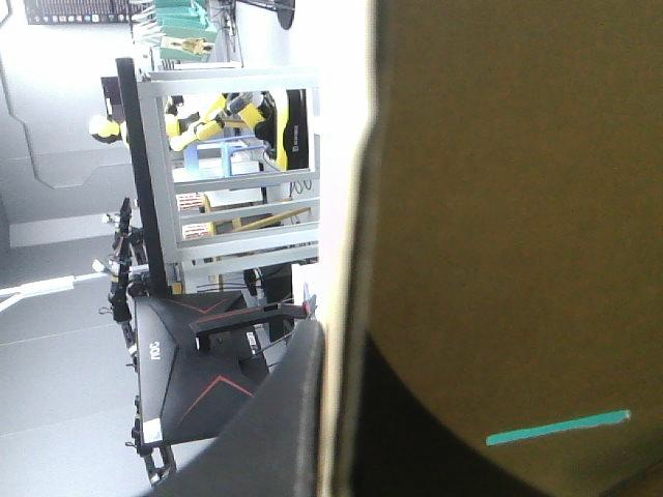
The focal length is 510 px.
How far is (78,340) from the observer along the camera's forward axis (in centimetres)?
444.9

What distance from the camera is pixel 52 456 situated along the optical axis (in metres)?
3.451

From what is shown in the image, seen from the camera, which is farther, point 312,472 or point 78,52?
point 78,52

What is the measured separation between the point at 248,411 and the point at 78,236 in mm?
6551

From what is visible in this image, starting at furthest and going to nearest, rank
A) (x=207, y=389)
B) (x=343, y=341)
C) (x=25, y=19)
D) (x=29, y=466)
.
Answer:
(x=25, y=19) > (x=29, y=466) > (x=207, y=389) > (x=343, y=341)

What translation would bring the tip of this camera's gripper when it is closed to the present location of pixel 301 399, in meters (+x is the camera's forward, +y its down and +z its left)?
(-0.037, -0.003, 0.006)

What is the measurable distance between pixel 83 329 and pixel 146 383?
345.0 centimetres

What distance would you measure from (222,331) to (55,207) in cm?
527.3

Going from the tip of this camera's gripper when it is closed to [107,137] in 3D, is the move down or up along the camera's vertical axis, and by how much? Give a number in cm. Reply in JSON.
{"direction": "up", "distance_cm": 63.3}

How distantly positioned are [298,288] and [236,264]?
38.8 centimetres

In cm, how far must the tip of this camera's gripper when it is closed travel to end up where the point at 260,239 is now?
197.7

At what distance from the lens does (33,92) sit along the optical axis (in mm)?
5522

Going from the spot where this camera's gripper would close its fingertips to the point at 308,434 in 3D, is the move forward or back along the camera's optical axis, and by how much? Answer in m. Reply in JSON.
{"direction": "back", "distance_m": 0.047}

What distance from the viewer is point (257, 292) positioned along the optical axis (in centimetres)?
250.4

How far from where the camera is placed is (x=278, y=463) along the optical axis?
6.5 cm

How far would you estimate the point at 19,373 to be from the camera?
411.5cm

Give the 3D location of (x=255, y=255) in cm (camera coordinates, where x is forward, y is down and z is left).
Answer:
(216.8, 13.6, 30.5)

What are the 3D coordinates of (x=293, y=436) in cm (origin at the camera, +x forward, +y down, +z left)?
(7.2, 3.0, 0.5)

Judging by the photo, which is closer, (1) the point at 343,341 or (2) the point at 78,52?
(1) the point at 343,341

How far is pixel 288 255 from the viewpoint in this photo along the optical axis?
2.190 metres

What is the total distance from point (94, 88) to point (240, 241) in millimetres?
4508

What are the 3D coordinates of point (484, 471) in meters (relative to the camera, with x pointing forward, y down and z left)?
(0.065, 0.031, -0.020)

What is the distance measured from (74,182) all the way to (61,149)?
1.335 feet

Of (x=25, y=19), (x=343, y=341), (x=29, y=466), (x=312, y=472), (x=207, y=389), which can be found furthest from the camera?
(x=25, y=19)

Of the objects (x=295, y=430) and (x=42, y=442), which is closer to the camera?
(x=295, y=430)

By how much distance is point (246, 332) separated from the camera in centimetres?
177.5

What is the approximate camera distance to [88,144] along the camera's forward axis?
231.77 inches
